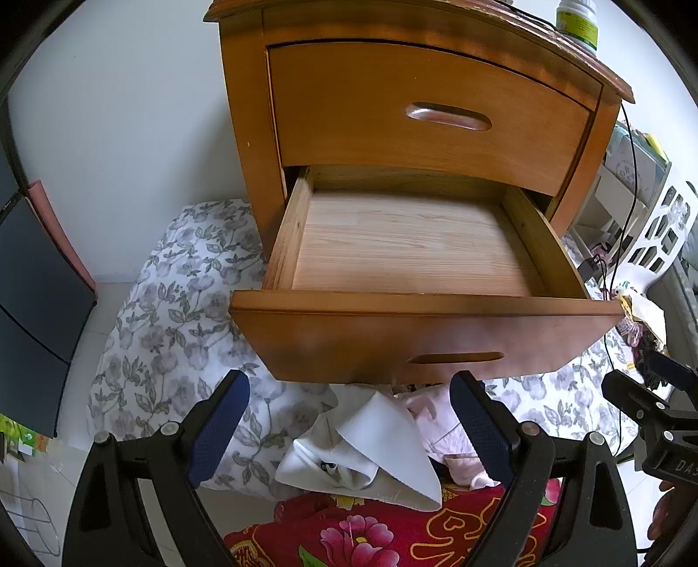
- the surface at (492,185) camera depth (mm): 387
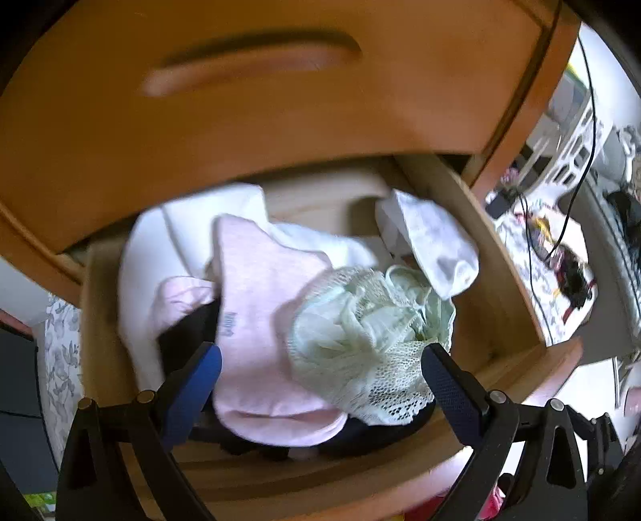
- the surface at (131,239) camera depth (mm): 138
